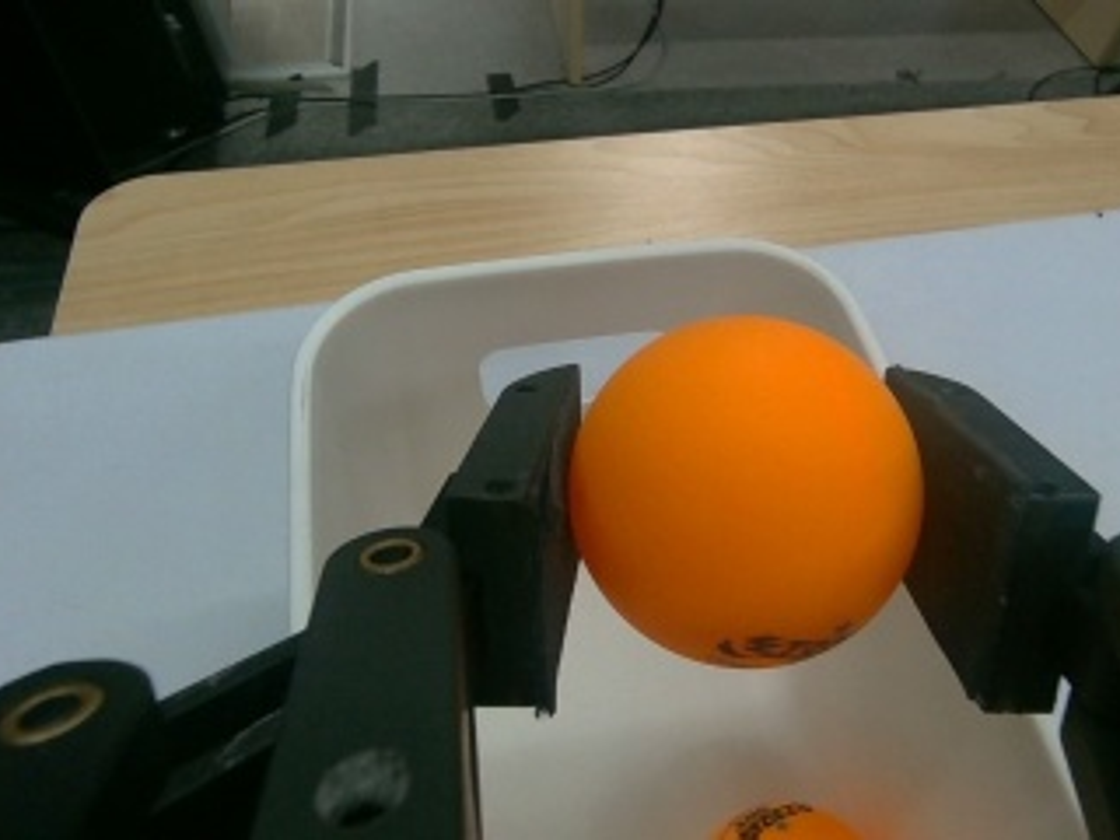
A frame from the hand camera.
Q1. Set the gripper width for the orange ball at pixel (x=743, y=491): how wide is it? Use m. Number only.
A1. 0.041

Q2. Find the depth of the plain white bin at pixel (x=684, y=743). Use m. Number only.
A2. 0.185

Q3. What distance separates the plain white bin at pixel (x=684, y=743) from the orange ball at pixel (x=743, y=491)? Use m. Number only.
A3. 0.128

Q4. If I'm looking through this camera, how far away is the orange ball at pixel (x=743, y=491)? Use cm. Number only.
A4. 8.0

